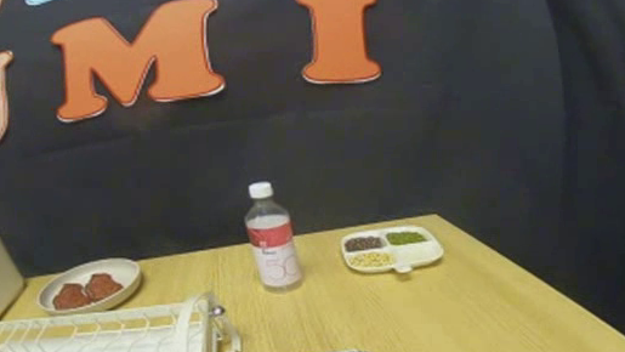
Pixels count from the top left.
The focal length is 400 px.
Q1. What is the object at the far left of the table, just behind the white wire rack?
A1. It is a shallow, light-coloured bowl holding two reddish-brown pieces.

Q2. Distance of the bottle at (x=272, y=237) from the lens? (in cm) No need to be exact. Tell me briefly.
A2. Somewhere near 52cm.

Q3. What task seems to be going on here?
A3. Unclear; perhaps tabletop object handling.

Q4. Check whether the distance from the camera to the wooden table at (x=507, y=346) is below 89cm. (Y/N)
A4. Y.

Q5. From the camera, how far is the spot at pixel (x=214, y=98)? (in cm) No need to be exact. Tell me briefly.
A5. About 71cm.

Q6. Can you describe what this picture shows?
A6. A light wooden table holds a bowl with reddish-brown pieces, a white wire rack, a clear bottle with a white cap, and a white divided dish of small grain-like items, in front of a dark backdrop with large orange letters.

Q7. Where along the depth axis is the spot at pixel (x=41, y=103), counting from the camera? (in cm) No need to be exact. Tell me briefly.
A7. I'd say 66cm.

